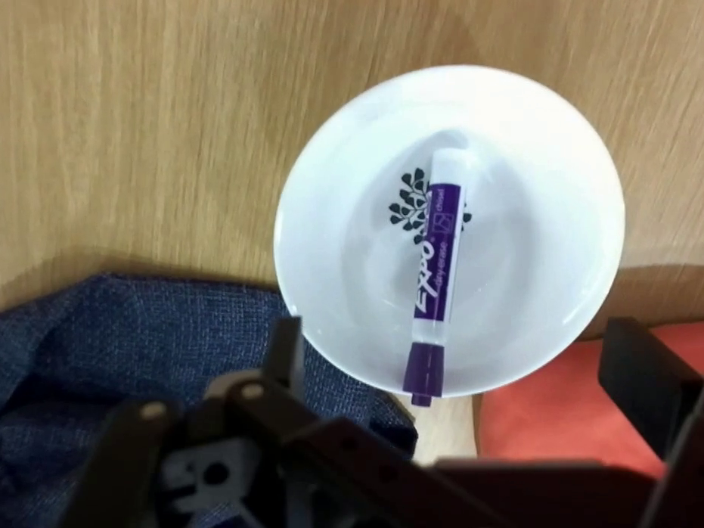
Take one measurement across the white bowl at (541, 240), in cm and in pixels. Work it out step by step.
True span ≈ 14.5 cm
Edges: (274, 231), (624, 231)
Span in the image = 624 - 274 = 350 px
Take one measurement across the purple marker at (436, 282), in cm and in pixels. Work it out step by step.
True span ≈ 11.6 cm
Edges: (420, 405), (454, 149)
Span in the image = √((454 - 420)² + (405 - 149)²) = 258 px
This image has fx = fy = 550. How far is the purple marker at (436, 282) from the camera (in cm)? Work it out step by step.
Depth = focal length × true span / span in the image = 550 × 11.6 / 258 = 24.7 cm
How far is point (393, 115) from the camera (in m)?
0.226
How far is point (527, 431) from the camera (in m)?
0.294
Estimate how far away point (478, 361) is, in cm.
26.9
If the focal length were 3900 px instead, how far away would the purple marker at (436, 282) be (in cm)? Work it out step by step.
Depth = focal length × true span / span in the image = 3900 × 11.6 / 258 = 175.3 cm
